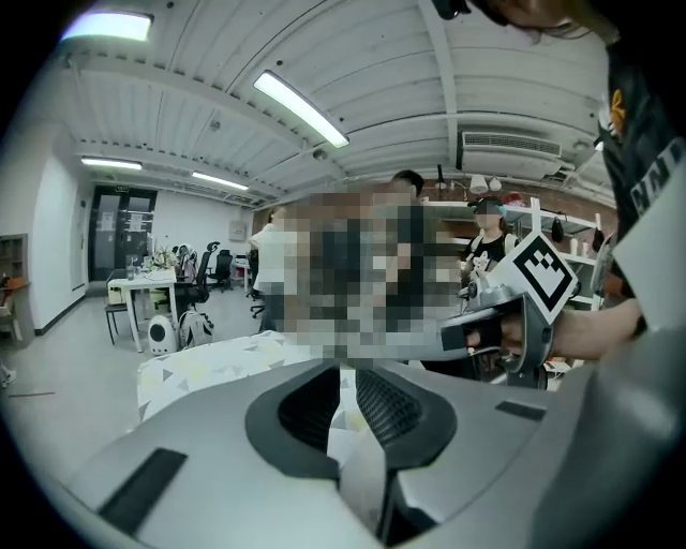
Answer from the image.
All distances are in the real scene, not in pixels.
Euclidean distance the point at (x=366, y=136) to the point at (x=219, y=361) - 2.7 m
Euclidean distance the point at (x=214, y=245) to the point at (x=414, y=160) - 3.2 m
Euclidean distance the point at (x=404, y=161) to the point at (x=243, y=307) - 3.9 m
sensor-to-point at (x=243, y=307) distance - 2.9 m
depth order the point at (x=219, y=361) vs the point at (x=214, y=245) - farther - the point at (x=214, y=245)
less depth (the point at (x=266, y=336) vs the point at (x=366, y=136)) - the point at (x=266, y=336)
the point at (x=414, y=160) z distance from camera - 2.1 m
